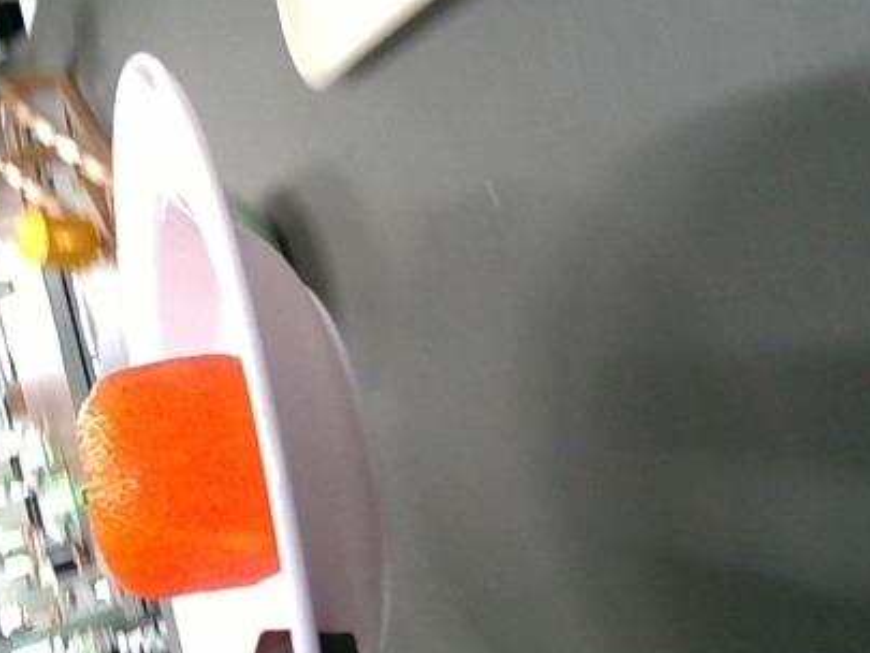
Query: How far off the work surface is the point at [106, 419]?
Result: Its height is 17.1 centimetres.
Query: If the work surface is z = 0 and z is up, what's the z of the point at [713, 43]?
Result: Its height is 0.0 centimetres.
